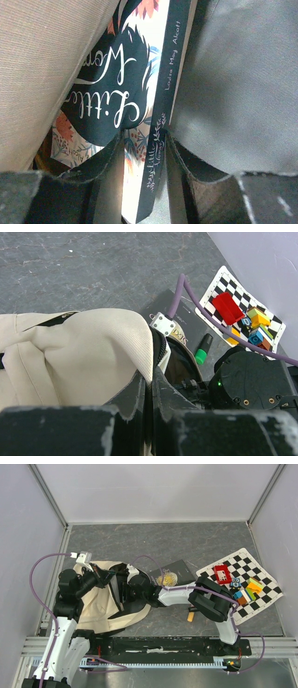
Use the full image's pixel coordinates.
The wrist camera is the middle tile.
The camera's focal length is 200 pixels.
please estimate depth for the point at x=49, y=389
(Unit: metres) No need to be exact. 0.24
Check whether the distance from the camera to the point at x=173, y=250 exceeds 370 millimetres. Yep
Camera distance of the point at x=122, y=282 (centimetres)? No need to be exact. 49
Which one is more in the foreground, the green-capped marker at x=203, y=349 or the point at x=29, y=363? point at x=29, y=363
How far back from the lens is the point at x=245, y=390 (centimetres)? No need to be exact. 17
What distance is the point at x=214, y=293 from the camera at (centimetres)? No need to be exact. 67
